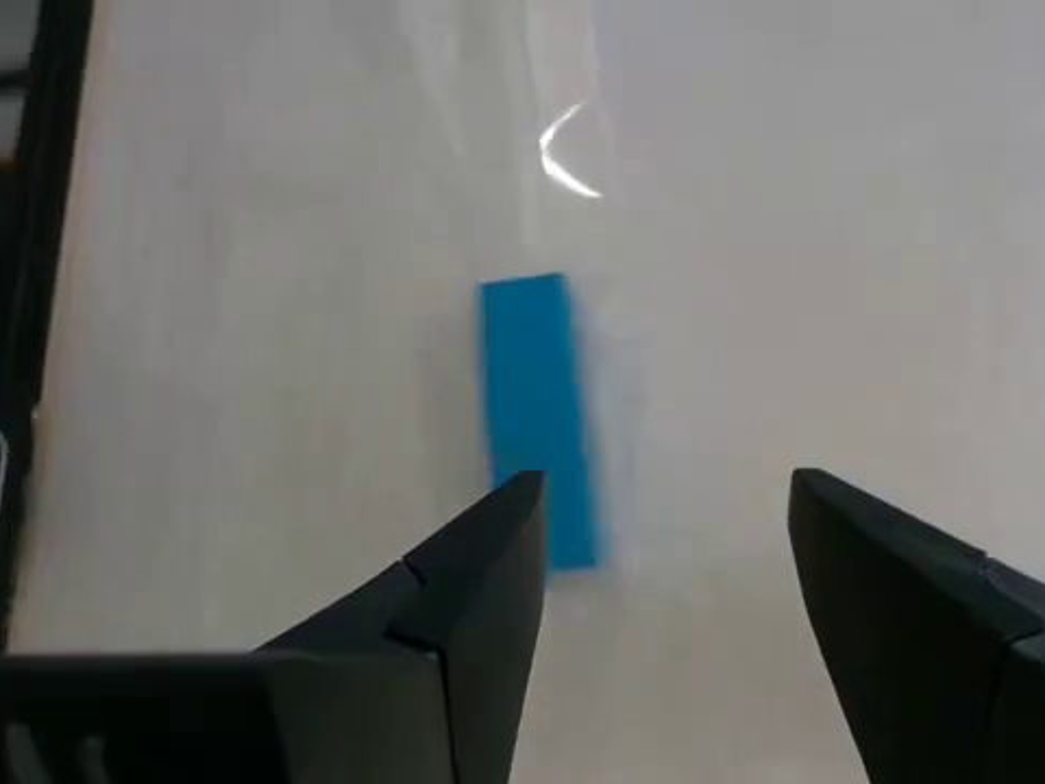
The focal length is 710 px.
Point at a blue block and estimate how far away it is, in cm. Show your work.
Location: (532, 393)
Endpoints: (518, 278), (554, 566)
Size in pixels = sqrt((554 - 518)^2 + (566 - 278)^2) = 290 px
True size ≈ 6.7 cm
Distance from the camera = focal length * true size / size in pixels = 710 * 6.7 / 290 = 16.4 cm
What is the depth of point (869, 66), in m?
0.207
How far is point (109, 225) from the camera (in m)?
0.211
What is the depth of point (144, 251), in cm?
20.7
